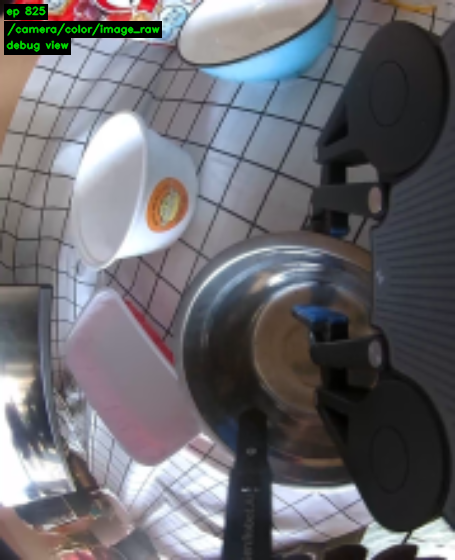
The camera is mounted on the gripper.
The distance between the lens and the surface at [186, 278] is 25.4 centimetres.
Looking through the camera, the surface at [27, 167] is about 25.1 centimetres away.
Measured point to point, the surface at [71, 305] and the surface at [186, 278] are 24.5 centimetres apart.
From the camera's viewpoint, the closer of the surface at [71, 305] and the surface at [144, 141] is the surface at [144, 141].
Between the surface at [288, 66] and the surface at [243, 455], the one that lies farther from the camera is the surface at [288, 66].
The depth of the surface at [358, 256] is 9.2 centimetres.
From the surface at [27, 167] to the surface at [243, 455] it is 40.9 centimetres.
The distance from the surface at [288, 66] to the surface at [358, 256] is 15.2 centimetres.
